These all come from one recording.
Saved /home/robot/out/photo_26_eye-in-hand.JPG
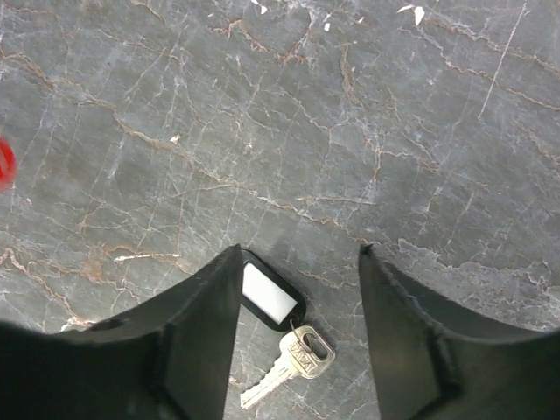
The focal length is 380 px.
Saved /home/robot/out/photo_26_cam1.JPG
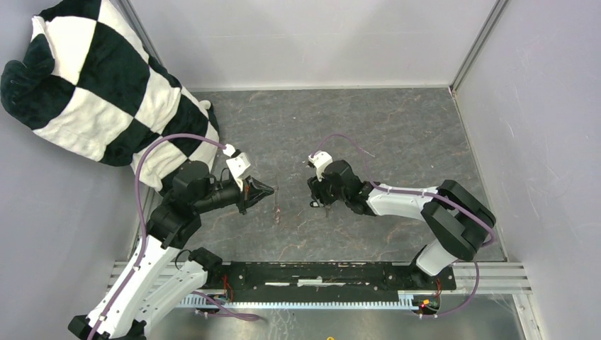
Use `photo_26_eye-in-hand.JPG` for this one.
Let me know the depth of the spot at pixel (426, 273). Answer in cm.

Seen from the camera, the spot at pixel (426, 273) lies at a depth of 17 centimetres.

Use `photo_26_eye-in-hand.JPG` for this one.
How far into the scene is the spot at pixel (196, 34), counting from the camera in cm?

Along the camera's viewing axis, the spot at pixel (196, 34) is 18 centimetres out.

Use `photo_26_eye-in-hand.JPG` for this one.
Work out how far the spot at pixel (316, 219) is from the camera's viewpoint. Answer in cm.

Looking through the camera, the spot at pixel (316, 219) is about 18 centimetres away.

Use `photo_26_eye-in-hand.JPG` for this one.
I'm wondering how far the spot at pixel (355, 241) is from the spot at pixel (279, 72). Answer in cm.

The spot at pixel (279, 72) and the spot at pixel (355, 241) sit about 9 centimetres from each other.

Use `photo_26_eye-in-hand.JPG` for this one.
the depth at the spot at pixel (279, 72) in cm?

Along the camera's viewing axis, the spot at pixel (279, 72) is 18 centimetres out.

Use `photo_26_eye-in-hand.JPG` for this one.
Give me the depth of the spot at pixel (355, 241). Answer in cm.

The photo places the spot at pixel (355, 241) at a depth of 18 centimetres.

